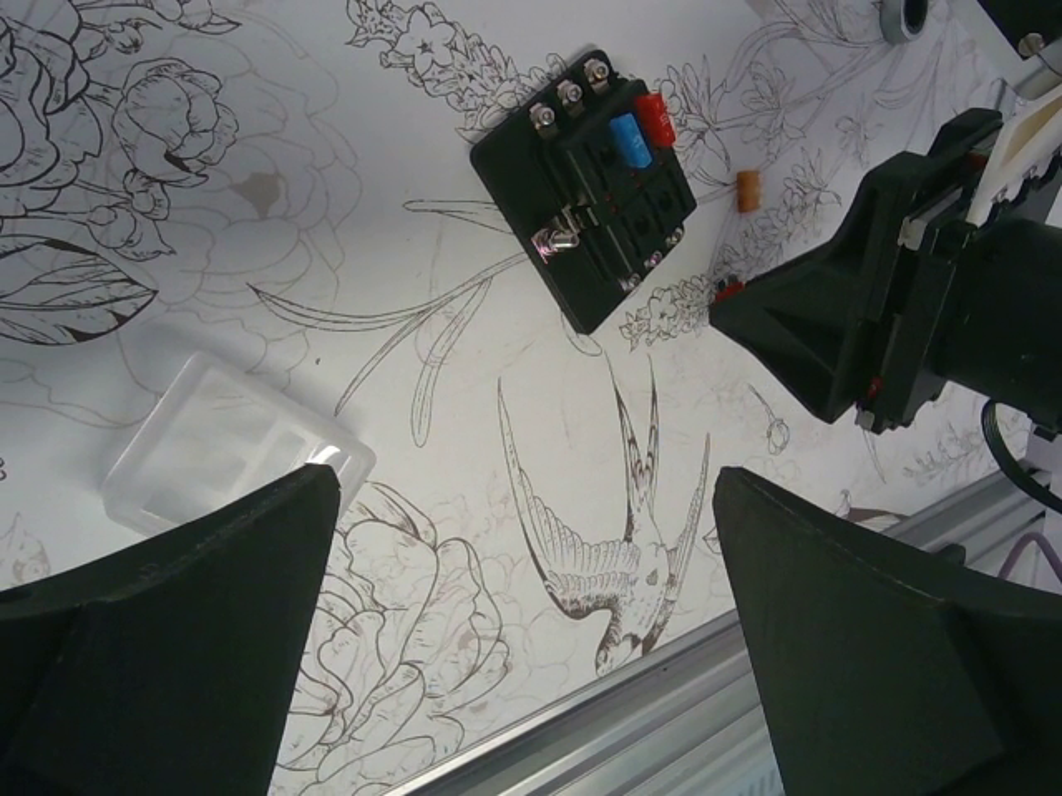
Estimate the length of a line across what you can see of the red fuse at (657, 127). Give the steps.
True size ≈ 1.8 cm
Opposite edges: (647, 95), (663, 146)
Apparent size = √((663 − 647)² + (146 − 95)²) = 53 px
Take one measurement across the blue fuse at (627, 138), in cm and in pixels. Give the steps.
True size ≈ 1.9 cm
Opposite edges: (618, 116), (641, 168)
Apparent size = √((641 − 618)² + (168 − 116)²) = 57 px
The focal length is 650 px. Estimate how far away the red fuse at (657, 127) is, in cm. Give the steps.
Distance = focal length × true size / apparent size = 650 × 1.8 / 53 = 22.1 cm
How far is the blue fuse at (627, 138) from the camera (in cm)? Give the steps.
Distance = focal length × true size / apparent size = 650 × 1.9 / 57 = 21.7 cm
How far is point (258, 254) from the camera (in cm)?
19.1
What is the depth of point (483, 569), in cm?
26.1
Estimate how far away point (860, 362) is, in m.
0.238
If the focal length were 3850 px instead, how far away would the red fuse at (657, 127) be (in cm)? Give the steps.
Distance = focal length × true size / apparent size = 3850 × 1.8 / 53 = 130.8 cm
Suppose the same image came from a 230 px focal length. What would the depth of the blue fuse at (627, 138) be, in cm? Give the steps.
Distance = focal length × true size / apparent size = 230 × 1.9 / 57 = 7.7 cm
